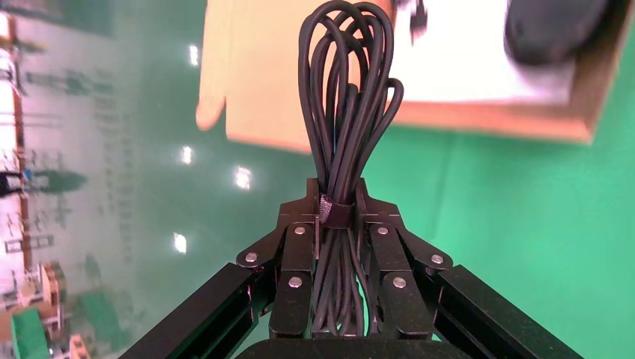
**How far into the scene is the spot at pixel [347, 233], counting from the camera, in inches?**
Measured from the camera, the spot at pixel [347, 233] is 6.0 in away.

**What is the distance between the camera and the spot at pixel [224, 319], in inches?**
The z-distance from the camera to the spot at pixel [224, 319] is 3.5 in.

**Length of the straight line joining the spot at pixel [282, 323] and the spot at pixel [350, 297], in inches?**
The estimated distance from the spot at pixel [350, 297] to the spot at pixel [282, 323] is 3.0 in.

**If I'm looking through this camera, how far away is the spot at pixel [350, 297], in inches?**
The spot at pixel [350, 297] has a depth from the camera of 5.9 in.

